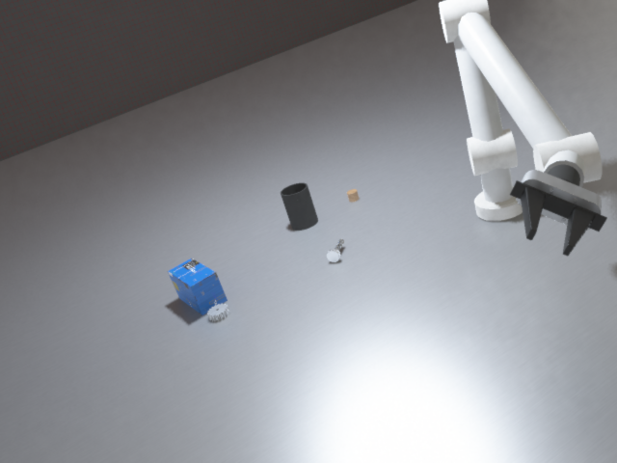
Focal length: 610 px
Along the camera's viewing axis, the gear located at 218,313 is 1.2 meters out.
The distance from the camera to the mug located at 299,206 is 1.5 meters.
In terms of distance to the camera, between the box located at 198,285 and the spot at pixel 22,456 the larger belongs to the box located at 198,285.
